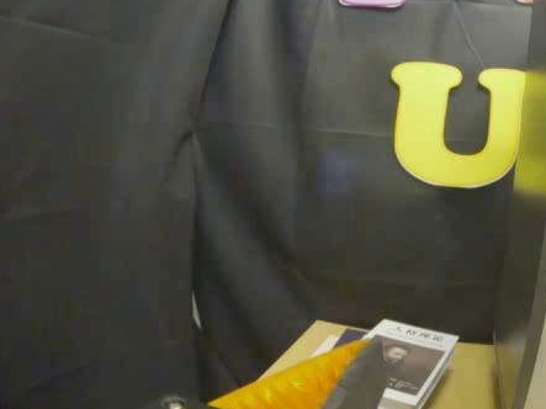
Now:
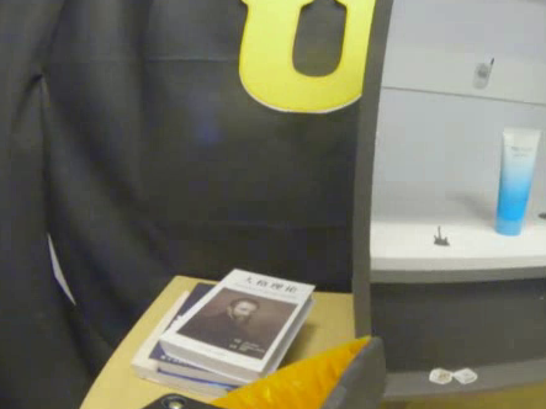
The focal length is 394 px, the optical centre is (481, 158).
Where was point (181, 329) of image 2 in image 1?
hidden
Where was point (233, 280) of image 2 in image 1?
[384, 328]
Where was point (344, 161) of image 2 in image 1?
[491, 231]
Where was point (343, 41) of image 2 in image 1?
[489, 123]
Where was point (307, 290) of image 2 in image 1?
[452, 340]
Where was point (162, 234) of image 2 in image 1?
[309, 284]
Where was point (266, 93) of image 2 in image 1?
[420, 167]
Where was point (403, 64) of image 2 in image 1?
out of view
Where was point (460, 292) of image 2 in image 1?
out of view
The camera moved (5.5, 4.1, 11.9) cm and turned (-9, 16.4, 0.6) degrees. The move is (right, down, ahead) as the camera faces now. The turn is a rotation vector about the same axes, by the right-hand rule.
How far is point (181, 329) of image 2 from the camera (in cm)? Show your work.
In image 1: hidden, so can't triangulate
Depth by eye ~ 43.5 cm
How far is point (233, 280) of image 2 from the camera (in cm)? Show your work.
In image 1: (384, 328)
Lens distortion: too large to triangulate
Depth by eye ~ 64.1 cm
